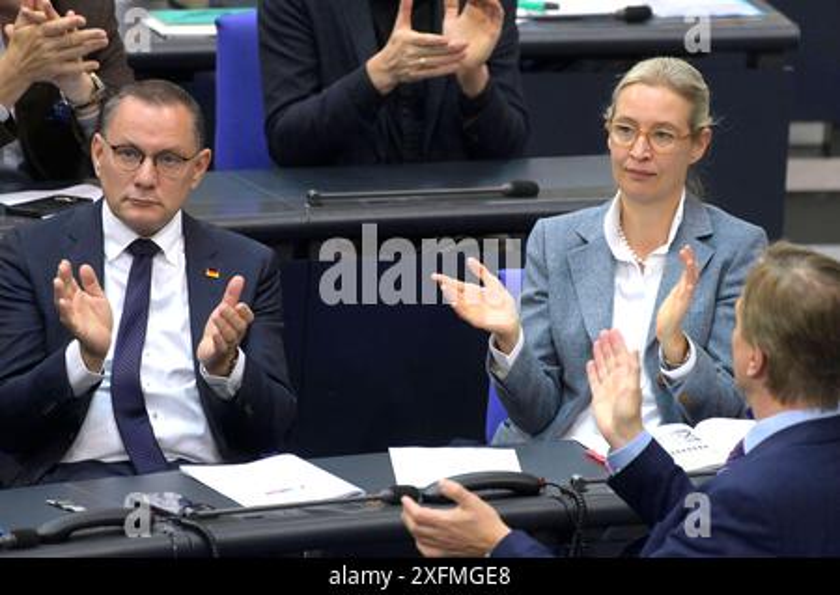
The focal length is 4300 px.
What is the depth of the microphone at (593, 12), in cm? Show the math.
Opposite edges: (519, 11), (652, 11)
Actual size across the line of sight ≈ 41.3 cm
Apparent size = 652 - 519 = 133 px
Depth = focal length × actual size / apparent size = 4300 × 41.3 / 133 = 1335.3 cm
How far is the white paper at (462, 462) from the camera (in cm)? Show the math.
Opposite edges: (391, 467), (520, 466)
Actual size across the line of sight ≈ 25.3 cm
Apparent size = √((520 - 391)² + (467 - 466)²) = 129 px
Depth = focal length × actual size / apparent size = 4300 × 25.3 / 129 = 843.3 cm
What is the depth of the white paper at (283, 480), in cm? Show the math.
Opposite edges: (180, 467), (363, 493)
Actual size across the line of sight ≈ 35.0 cm
Apparent size = √((363 - 180)² + (493 - 467)²) = 185 px
Depth = focal length × actual size / apparent size = 4300 × 35.0 / 185 = 813.5 cm
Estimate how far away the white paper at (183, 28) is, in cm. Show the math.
Opposite edges: (142, 23), (216, 33)
Actual size across the line of sight ≈ 23.2 cm
Apparent size = √((216 - 142)² + (33 - 23)²) = 75 px
Depth = focal length × actual size / apparent size = 4300 × 23.2 / 75 = 1330.1 cm
